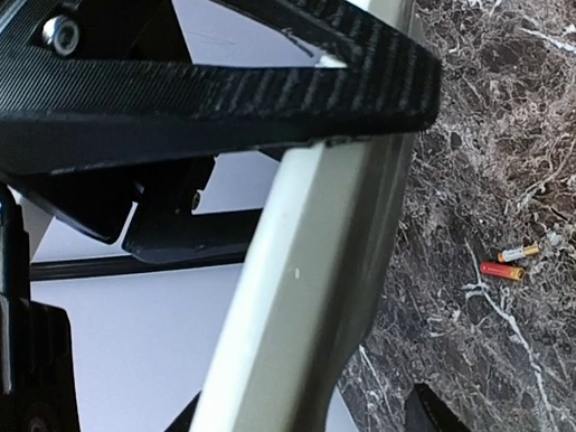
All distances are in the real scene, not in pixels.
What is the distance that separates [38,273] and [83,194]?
0.771 m

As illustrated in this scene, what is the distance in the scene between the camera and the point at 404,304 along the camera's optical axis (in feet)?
1.403

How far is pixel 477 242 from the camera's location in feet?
1.042

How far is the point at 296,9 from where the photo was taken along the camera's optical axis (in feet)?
0.197

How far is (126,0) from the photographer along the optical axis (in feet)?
0.200

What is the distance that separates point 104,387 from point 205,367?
0.607 feet

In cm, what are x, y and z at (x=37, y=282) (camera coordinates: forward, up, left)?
(68.8, -14.4, 53.1)

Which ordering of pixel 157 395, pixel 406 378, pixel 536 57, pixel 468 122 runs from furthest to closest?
pixel 157 395 → pixel 406 378 → pixel 468 122 → pixel 536 57

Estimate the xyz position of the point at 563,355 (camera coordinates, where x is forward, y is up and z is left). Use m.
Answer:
(0.231, -0.111, -0.212)

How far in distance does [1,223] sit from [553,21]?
1.096 ft

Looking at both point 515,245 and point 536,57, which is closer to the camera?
point 536,57

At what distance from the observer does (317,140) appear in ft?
0.189

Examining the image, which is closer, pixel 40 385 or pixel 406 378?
pixel 40 385

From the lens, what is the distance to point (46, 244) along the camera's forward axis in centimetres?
67.7

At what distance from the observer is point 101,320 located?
663mm

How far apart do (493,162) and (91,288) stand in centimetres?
74.4

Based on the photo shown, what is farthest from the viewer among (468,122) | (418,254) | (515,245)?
(418,254)

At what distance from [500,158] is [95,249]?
0.735 m

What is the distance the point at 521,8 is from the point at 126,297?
778 mm

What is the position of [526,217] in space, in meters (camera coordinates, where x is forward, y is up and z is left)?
(0.265, -0.003, -0.189)

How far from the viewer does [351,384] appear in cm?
55.7

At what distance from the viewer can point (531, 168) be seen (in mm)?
255
